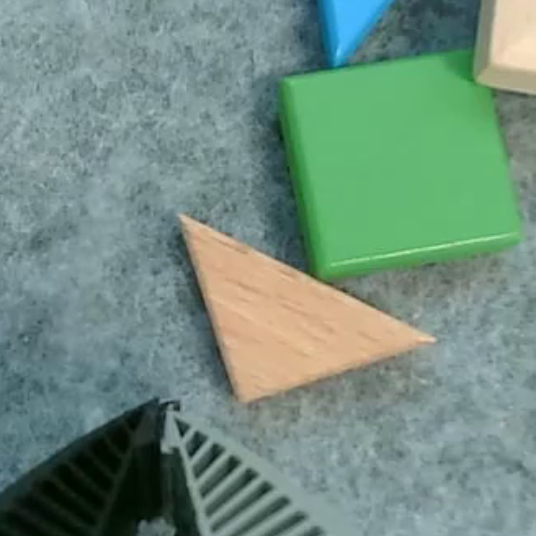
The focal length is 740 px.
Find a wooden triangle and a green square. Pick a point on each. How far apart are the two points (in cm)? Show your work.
Wooden triangle: at (290, 330), depth ≈ 12.6 cm
Green square: at (399, 162), depth ≈ 12.6 cm
Gap in the image plane ≈ 3.4 cm
Depth gap = 12.6 - 12.6 = 0.0 cm
Distance = √(gap in the image plane² + depth gap²) = √(3.4² + 0.0²) = 3.4 cm
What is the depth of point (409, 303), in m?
0.133
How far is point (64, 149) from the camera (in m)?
0.139
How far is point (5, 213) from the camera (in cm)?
13.9
